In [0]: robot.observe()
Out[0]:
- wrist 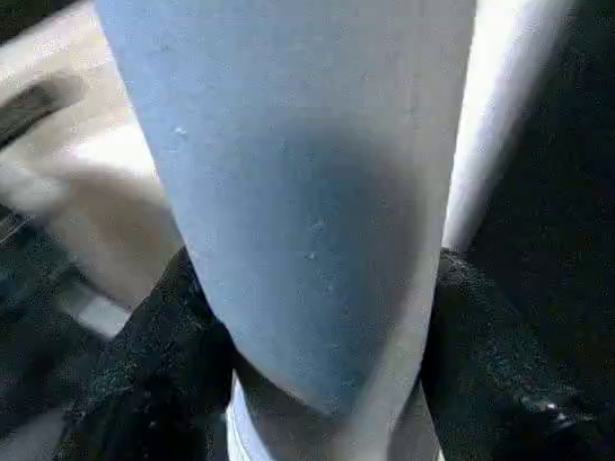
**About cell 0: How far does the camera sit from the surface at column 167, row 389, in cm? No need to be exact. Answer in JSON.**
{"estimate_cm": 6}

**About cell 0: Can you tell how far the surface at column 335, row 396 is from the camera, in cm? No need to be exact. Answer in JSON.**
{"estimate_cm": 8}

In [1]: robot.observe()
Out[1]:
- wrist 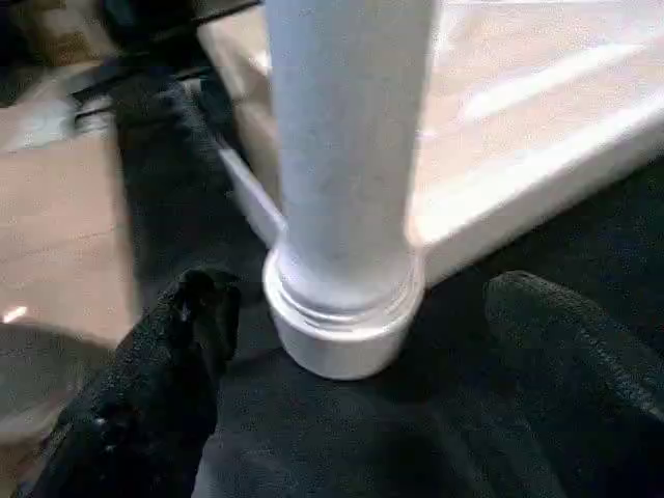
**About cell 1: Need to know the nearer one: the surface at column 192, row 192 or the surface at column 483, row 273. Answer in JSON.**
{"estimate": "surface at column 483, row 273"}

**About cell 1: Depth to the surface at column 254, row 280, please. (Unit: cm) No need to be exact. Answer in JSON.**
{"estimate_cm": 19}

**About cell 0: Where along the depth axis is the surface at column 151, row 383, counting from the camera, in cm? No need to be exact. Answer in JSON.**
{"estimate_cm": 6}

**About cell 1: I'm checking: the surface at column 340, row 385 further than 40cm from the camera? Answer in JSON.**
{"estimate": false}

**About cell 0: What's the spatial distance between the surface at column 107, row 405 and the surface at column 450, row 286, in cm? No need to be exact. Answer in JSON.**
{"estimate_cm": 6}

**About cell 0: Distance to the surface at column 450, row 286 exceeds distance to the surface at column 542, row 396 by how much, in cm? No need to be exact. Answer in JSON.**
{"estimate_cm": 2}

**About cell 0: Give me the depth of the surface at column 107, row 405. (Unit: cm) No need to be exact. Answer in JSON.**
{"estimate_cm": 6}

